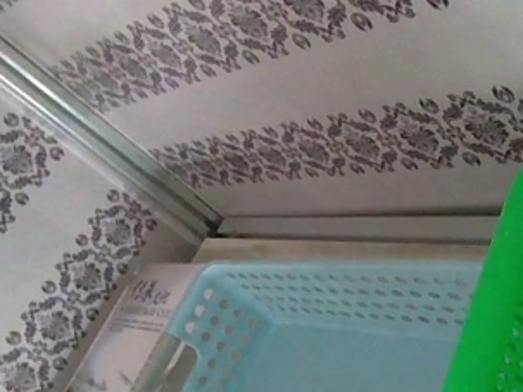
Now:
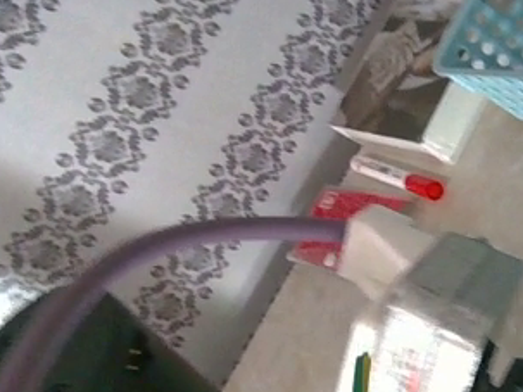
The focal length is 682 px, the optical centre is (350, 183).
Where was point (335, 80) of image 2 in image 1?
out of view
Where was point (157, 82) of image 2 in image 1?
out of view
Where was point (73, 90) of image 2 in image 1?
out of view
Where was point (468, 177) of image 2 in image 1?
out of view
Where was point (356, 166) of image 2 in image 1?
out of view
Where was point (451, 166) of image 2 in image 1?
out of view
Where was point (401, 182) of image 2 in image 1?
out of view
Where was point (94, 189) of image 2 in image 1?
out of view
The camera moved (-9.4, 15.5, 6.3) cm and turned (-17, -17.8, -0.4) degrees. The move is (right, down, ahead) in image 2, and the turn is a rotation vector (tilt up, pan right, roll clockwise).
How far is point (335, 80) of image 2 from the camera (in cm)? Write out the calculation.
Same point in image 1: out of view, so can't triangulate
Depth by eye: about 73.1 cm
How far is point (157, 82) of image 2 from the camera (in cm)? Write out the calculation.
Same point in image 1: out of view, so can't triangulate
Depth by eye: about 65.4 cm
